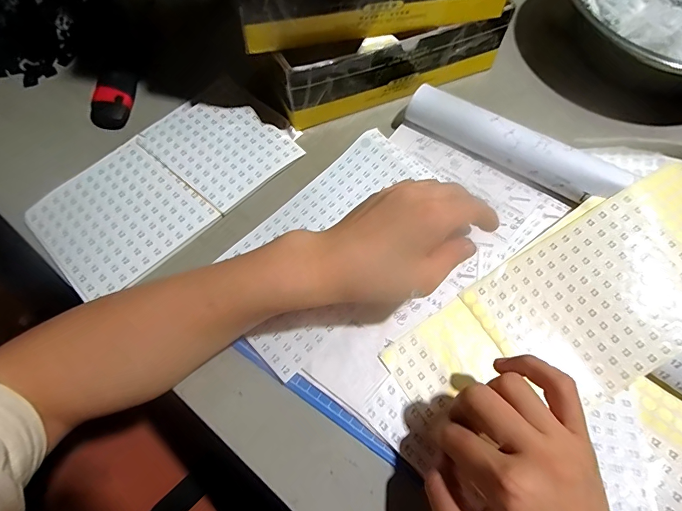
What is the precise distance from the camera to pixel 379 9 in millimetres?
343

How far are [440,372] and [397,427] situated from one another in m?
0.052

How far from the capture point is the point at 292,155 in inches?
15.37

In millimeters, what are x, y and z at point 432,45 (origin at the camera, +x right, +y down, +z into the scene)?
(90, -205, 383)

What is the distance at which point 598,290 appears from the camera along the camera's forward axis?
1.035 ft

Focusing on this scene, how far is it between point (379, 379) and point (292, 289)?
0.348ft

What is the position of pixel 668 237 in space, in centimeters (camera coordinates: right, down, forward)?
(26.4, -1.5, 31.7)

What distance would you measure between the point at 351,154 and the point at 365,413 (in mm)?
234

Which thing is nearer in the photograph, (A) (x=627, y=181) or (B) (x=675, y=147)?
(A) (x=627, y=181)

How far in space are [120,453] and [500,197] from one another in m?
0.496

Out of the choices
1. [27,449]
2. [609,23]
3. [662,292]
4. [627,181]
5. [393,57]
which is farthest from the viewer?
[609,23]

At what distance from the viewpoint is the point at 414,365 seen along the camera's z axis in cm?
30.6

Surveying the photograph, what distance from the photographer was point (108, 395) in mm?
263

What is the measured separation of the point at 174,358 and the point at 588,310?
0.315 m

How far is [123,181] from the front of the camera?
365 mm

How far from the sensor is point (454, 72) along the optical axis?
43.2cm

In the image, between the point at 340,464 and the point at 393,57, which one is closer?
the point at 340,464

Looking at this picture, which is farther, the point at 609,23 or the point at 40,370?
the point at 609,23

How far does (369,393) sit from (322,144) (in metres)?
0.254

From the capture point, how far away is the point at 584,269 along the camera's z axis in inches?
12.69

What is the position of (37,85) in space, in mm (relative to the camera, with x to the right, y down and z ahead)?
(-329, -184, 425)

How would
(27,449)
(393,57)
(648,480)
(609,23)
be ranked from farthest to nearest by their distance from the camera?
(609,23) → (393,57) → (648,480) → (27,449)

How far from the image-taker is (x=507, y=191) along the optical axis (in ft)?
1.212
